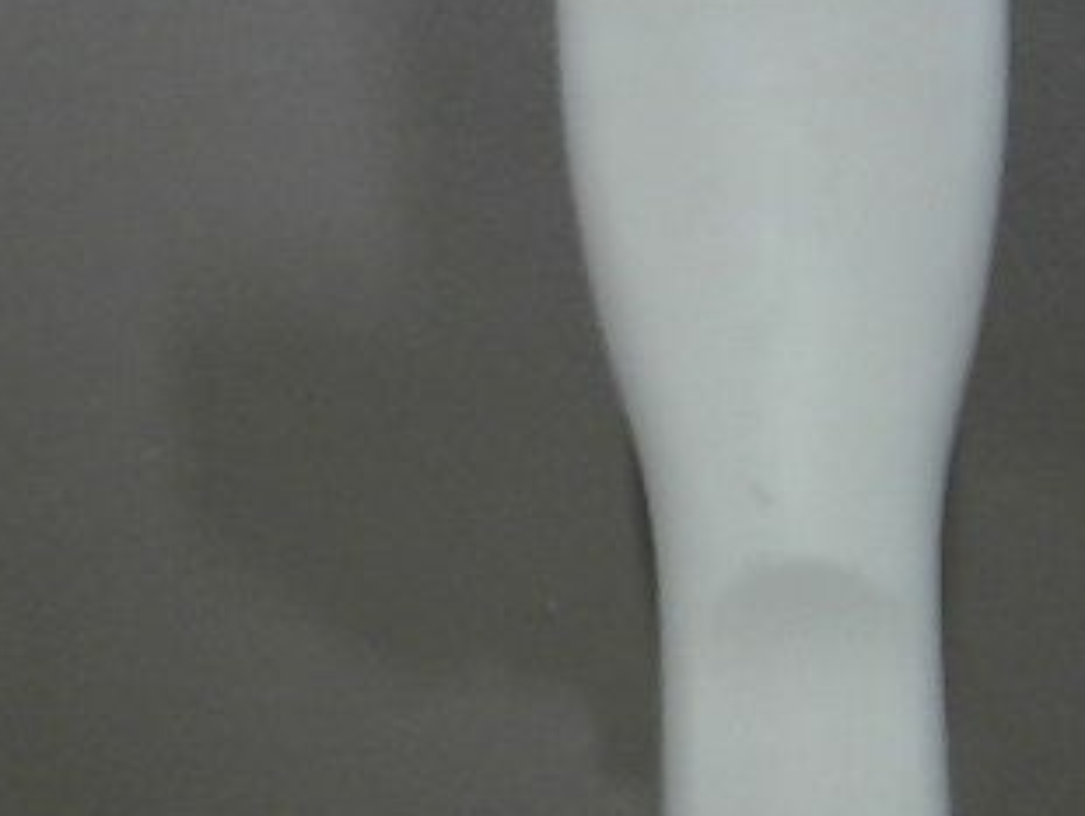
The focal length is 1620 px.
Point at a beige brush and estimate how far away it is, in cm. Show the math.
Position in the image: (764, 75)
Edge pixels: (579, 214), (995, 205)
Size in pixels = √((995 − 579)² + (214 − 205)²) = 416 px
Actual size ≈ 3.8 cm
Depth = focal length × actual size ÷ size in pixels = 1620 × 3.8 ÷ 416 = 14.8 cm
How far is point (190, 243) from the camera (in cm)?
20.8
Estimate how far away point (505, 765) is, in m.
0.208
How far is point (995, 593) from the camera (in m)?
0.199
